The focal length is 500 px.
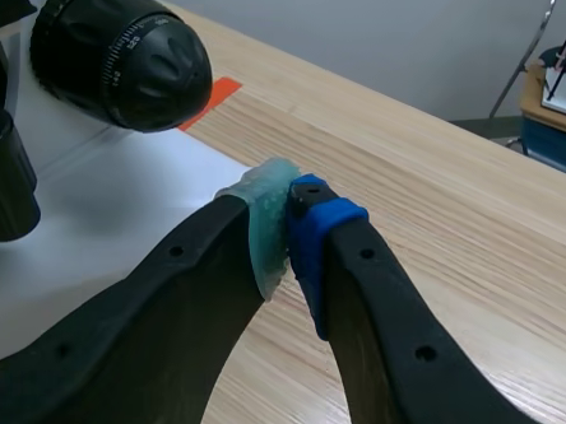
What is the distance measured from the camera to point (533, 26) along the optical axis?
1.126 metres

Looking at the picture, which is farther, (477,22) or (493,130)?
(493,130)

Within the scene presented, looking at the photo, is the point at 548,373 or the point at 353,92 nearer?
the point at 548,373

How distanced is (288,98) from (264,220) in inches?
12.03

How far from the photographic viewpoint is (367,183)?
346 millimetres

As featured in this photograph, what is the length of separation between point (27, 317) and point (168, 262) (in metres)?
0.174

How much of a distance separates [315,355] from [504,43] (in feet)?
3.836

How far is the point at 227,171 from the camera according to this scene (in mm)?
276

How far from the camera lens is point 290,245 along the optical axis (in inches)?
4.82

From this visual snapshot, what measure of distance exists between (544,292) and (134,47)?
0.865 ft

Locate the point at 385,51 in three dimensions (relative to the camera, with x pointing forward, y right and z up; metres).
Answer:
(1.197, 0.254, 0.397)

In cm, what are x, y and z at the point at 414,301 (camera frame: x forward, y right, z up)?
(7.7, 2.1, -1.4)

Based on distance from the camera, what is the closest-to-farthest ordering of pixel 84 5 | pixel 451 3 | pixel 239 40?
pixel 84 5 → pixel 239 40 → pixel 451 3

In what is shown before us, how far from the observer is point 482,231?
32.2 cm

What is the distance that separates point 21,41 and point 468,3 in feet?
3.749

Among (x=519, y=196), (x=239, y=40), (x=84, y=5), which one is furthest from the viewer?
(x=239, y=40)

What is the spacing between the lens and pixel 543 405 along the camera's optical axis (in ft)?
0.814

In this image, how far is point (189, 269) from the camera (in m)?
0.087

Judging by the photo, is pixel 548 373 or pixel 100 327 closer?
pixel 100 327

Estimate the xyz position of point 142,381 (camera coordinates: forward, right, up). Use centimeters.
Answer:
(7.7, -2.1, -2.5)

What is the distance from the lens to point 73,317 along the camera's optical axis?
0.076 meters

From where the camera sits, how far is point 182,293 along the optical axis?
86 millimetres

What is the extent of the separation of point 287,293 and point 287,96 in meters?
0.187
